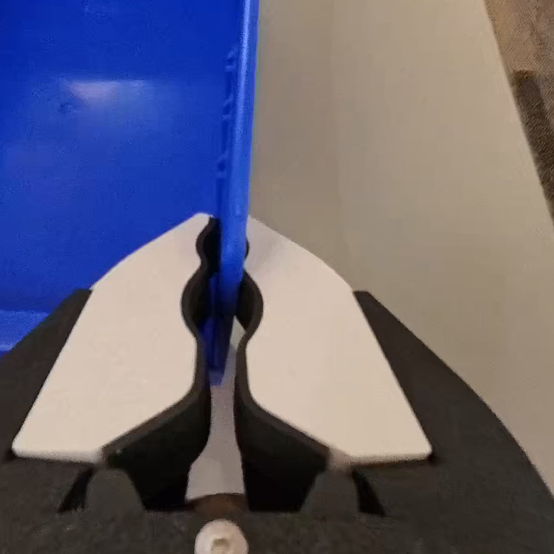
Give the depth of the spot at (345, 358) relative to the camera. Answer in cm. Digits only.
8.2
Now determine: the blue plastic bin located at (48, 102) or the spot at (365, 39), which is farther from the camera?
spot at (365, 39)
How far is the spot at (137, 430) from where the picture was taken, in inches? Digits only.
2.6
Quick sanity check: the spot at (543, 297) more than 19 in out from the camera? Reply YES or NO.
NO
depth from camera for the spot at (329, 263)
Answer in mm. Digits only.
213
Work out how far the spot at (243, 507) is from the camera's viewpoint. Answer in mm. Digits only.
170
